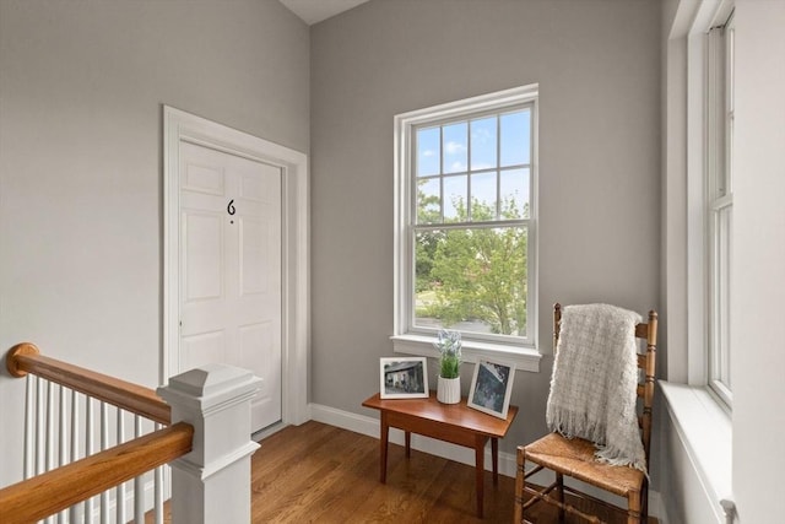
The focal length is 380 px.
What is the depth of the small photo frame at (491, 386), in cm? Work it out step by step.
Opposite edges: (496, 362), (486, 413)
Real span: about 28.9 cm
Span in pixels = sqrt((496 - 486)^2 + (413 - 362)^2) = 52 px
Depth = focal length * real span / span in pixels = 380 * 28.9 / 52 = 211.2 cm
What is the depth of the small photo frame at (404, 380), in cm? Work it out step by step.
Opposite edges: (379, 378), (428, 378)
Real span: about 29.7 cm
Span in pixels = 428 - 379 = 49 px
Depth = focal length * real span / span in pixels = 380 * 29.7 / 49 = 230.3 cm
